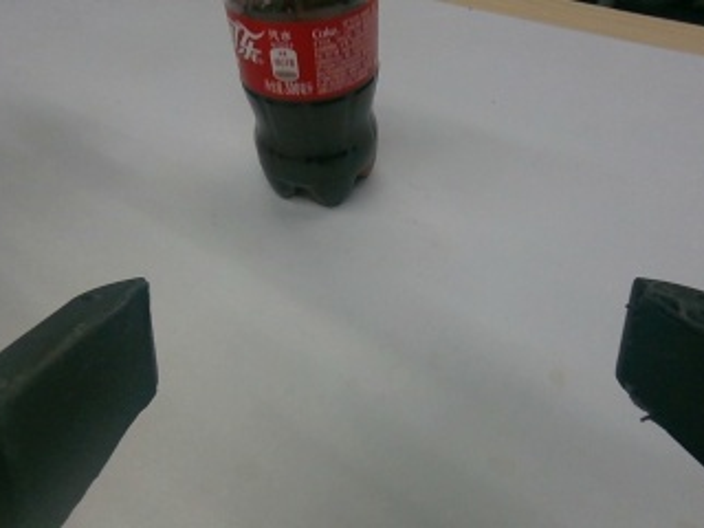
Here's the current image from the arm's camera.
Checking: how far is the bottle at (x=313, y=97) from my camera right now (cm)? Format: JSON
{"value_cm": 19.8}
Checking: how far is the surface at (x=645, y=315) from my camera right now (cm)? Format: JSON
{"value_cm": 8.1}
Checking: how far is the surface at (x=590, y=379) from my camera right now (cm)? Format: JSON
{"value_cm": 18.4}
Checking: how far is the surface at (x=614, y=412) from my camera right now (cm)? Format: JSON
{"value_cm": 17.6}
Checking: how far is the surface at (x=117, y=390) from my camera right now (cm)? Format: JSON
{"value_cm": 7.4}
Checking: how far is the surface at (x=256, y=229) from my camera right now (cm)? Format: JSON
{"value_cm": 24.1}
